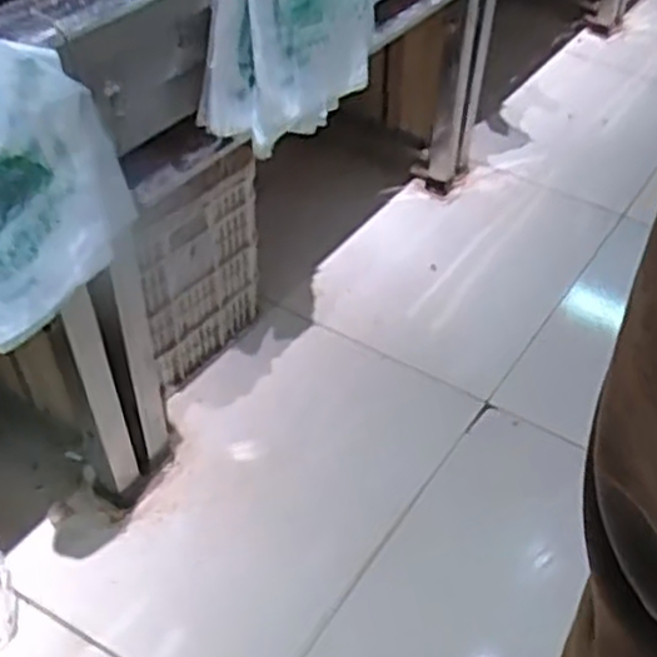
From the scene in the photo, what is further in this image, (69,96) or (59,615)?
(59,615)

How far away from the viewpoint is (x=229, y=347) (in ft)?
5.982

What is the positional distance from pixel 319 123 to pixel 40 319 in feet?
2.127

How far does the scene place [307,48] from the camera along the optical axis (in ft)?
4.259

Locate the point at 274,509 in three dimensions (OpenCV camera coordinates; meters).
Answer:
(-0.102, 0.354, 1.593)

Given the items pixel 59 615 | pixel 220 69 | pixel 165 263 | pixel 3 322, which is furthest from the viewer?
pixel 165 263

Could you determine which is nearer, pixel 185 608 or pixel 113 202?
pixel 113 202

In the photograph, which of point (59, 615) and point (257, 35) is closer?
point (257, 35)

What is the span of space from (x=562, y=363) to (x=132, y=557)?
41.49 inches

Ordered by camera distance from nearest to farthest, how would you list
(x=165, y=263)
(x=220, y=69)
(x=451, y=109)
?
(x=220, y=69)
(x=165, y=263)
(x=451, y=109)

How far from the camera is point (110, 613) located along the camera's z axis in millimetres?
1361

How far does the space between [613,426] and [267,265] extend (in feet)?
6.140

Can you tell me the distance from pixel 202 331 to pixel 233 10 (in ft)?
2.340

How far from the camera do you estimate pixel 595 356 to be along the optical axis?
1959 millimetres

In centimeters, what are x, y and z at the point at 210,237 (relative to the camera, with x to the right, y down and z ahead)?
(-22.0, -16.5, 165.5)

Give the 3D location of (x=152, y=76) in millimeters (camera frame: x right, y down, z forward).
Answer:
(-220, -311, 1132)

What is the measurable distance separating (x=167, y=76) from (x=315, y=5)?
0.866ft

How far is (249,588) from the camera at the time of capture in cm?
145.1

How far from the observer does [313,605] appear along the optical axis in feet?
4.717

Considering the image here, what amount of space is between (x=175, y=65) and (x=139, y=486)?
0.734 meters

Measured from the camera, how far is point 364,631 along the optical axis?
1427 mm

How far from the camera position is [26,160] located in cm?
90.6

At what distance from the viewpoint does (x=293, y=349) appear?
6.179 feet
